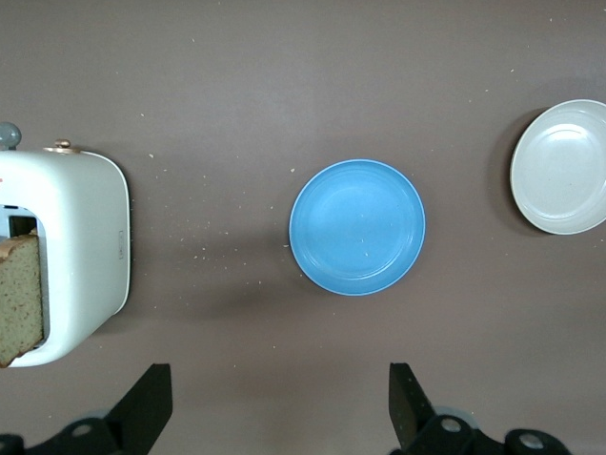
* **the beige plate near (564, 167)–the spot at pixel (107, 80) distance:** 26.3 in
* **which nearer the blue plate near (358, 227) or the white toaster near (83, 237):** the white toaster
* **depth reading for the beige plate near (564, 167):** 21.9 in
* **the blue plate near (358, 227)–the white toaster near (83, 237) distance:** 13.9 in
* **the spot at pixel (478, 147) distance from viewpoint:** 21.6 in
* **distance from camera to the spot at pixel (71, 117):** 19.4 in
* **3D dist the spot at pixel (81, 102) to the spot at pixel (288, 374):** 19.4 in
